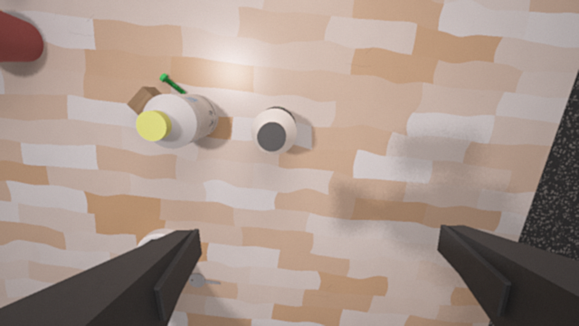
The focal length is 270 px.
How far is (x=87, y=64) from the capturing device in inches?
14.97

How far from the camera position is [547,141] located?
15.89 inches

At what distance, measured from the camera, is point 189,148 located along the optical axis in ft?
1.344

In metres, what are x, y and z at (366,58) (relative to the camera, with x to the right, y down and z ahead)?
(0.109, -0.147, 0.376)

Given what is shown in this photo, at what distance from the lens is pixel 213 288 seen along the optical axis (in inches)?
18.55

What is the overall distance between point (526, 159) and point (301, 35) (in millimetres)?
389

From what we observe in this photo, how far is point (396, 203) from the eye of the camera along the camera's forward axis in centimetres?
43.0

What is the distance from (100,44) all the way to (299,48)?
0.279m

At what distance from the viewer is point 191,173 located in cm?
41.9

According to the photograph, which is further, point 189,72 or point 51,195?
point 51,195

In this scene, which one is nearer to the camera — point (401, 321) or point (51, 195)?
point (51, 195)

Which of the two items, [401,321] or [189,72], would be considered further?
[401,321]

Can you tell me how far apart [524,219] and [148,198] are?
2.004 feet

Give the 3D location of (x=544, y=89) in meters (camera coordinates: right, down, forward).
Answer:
(0.367, -0.106, 0.385)

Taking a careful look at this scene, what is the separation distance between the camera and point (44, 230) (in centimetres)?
44.5

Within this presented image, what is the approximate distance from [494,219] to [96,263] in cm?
67.3

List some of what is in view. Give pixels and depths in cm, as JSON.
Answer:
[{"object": "cube", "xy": [142, 99], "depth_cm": 35.8}, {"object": "bolt", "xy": [170, 82], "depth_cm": 37.6}, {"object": "bottle", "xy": [274, 131], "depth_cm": 27.3}, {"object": "key", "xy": [200, 280], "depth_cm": 46.4}]

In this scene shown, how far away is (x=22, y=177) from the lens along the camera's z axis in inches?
16.62
